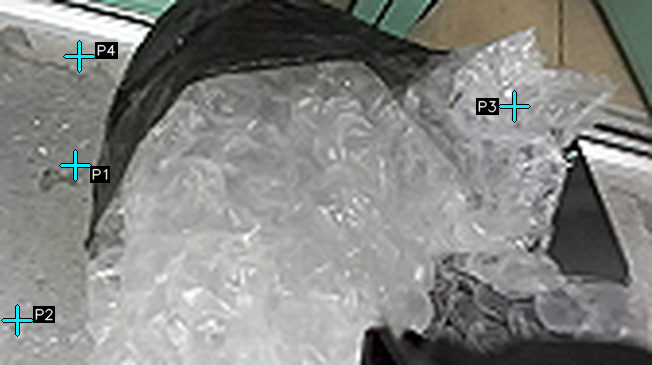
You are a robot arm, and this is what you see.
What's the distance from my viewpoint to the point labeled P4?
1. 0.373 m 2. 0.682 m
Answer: 2
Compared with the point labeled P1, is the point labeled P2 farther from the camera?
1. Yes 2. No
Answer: 2
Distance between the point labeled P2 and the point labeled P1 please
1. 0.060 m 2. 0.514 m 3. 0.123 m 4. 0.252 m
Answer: 4
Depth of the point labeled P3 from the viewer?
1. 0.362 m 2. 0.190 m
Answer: 2
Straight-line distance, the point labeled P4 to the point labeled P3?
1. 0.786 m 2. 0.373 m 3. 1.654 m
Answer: 1
